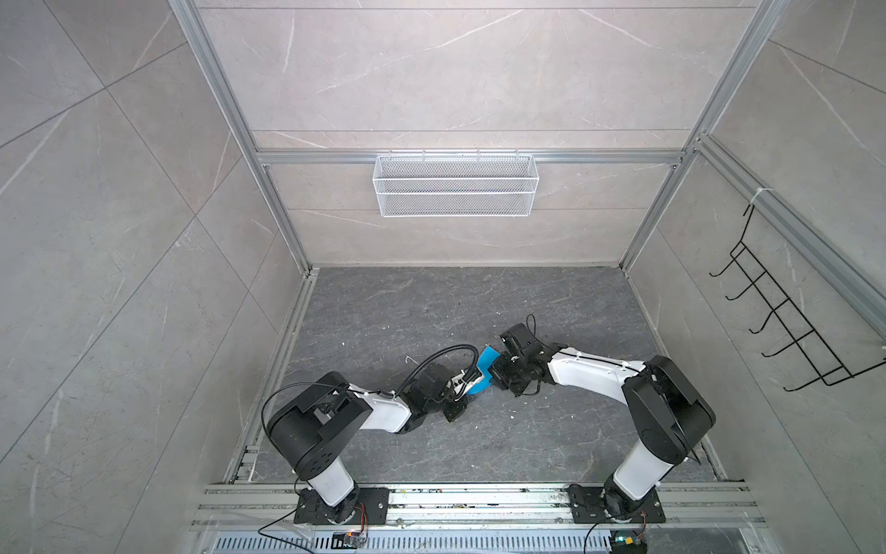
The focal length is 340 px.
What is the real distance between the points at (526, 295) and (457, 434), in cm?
52.0
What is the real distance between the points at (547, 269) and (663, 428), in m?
0.819
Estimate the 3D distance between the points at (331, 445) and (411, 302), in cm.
69.0
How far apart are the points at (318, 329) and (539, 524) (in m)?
0.797
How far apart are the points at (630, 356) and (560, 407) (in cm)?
28.6
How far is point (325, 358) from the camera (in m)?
0.996
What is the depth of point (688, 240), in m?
0.972
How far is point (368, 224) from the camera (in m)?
1.134
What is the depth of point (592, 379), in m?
0.577
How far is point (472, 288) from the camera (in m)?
1.169
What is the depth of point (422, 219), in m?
1.135
